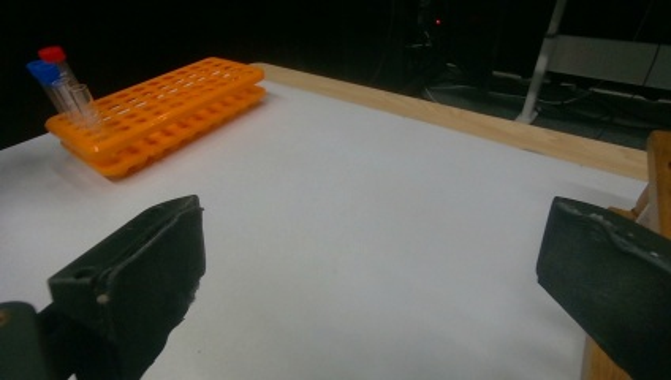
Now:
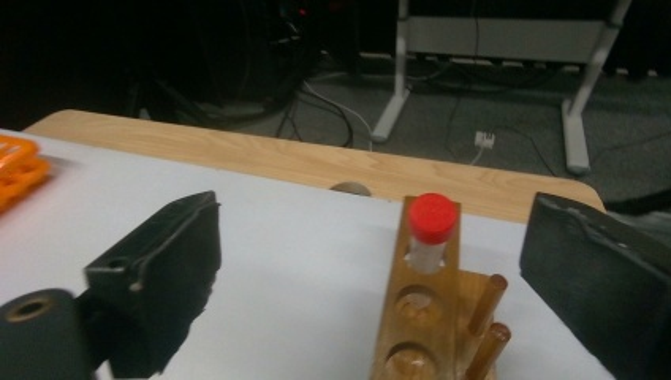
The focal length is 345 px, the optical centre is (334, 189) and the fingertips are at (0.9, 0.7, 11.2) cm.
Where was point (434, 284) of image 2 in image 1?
out of view
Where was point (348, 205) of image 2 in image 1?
[540, 163]
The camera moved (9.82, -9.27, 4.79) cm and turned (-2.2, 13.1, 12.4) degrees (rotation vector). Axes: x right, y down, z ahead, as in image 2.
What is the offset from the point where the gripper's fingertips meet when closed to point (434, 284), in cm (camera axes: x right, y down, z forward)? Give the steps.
Match in image 1: out of view, so can't triangulate
Depth ~ 17.2 cm
Right of the camera = (x - centre x) * depth / focal length = (434 - 334) * 17.2 / 345 = 5.0 cm
Down from the camera = (y - centre y) * depth / focal length = (284 - 189) * 17.2 / 345 = 4.7 cm
Offset = (right, down, depth) - fingertips = (5.0, 4.7, 17.2) - (0.9, 0.7, 11.2) = (4.1, 4.0, 6.0) cm
Between the fingers? no
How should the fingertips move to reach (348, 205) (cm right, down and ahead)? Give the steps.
Match in image 1: (540, 163)
Lens distortion: small
Without the rotation = (540, 163) rotated by (2.2, -13.1, -12.4) degrees = (435, 121)
Disparity in x = 435 - 348 = 87 px
Pixels from centre = 435 - 334 = 101 px
Depth = (focal length * move right - pixels from centre * move ahead) / disparity = (345 * 9.82 - 101 * 4.79) / 87 = (3387.9 - 483.79) / 87 = 2904.11 / 87 = 33.4 cm
Right of the camera = (x - centre x) * depth / focal length = (348 - 334) * 33.4 / 345 = 1.4 cm
Down from the camera = (y - centre y) * depth / focal length = (205 - 189) * 33.4 / 345 = 1.5 cm
Offset = (right, down, depth) - fingertips = (1.4, 1.5, 33.4) - (0.9, 0.7, 11.2) = (0.5, 0.8, 22.2) cm
Between the fingers? no
